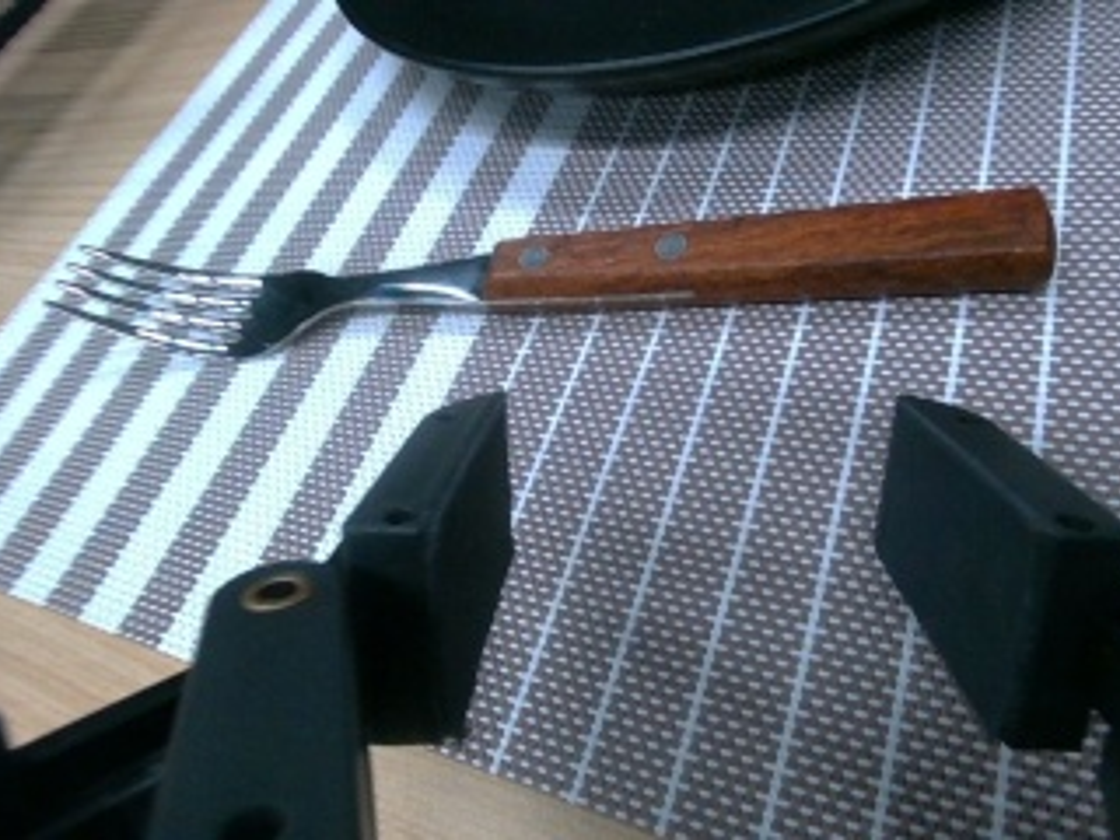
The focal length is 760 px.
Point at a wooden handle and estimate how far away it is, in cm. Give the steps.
Position in the image: (960, 243)
Endpoints: (490, 267), (1056, 237)
Span in pixels = √((1056 - 490)² + (267 - 237)²) = 567 px
Real span ≈ 9.8 cm
Distance from the camera = focal length · real span / span in pixels = 760 · 9.8 / 567 = 13.1 cm
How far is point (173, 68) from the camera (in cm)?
26.2
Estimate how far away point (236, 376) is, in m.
0.168
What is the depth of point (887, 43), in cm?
16.2
